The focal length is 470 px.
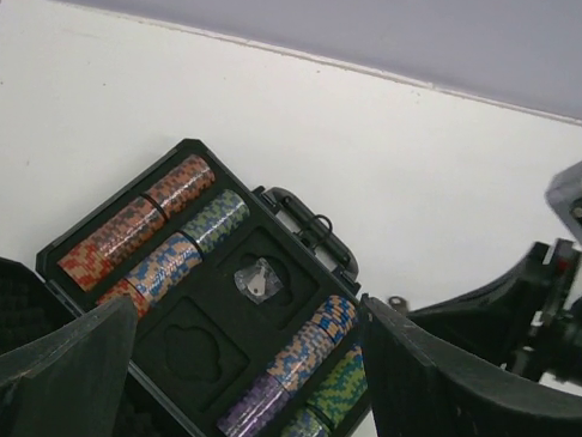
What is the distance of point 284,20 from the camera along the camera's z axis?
1.968ft

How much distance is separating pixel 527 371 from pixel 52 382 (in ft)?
0.995

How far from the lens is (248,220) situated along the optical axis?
0.488 meters

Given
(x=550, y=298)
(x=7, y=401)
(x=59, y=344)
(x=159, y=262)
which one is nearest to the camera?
(x=7, y=401)

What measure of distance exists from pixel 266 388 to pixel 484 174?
1.446 feet

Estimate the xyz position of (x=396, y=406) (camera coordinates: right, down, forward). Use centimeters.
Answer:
(2.4, 4.3, 10.7)

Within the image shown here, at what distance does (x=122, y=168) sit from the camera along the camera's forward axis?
0.522 m

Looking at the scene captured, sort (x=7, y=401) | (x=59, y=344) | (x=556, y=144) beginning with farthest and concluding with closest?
(x=556, y=144), (x=59, y=344), (x=7, y=401)

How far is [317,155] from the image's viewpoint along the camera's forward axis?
0.603 metres

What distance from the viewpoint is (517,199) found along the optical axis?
0.677m

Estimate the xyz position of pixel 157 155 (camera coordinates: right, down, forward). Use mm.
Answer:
(-155, -73, 539)

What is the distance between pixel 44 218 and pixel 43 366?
1.467 feet

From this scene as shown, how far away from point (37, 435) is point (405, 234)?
555mm

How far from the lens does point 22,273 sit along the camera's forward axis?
15.30 inches

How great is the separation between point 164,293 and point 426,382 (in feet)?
1.247

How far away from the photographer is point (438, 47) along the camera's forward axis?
63.5cm

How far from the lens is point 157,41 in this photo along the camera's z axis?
23.14 inches

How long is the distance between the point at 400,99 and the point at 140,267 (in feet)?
1.425

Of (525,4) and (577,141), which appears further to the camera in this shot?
(577,141)

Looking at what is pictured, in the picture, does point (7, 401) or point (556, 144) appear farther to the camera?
point (556, 144)

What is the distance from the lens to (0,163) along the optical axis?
0.484 m

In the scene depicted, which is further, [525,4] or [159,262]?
[525,4]

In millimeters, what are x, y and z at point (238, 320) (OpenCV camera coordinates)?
(-51, 100, 452)
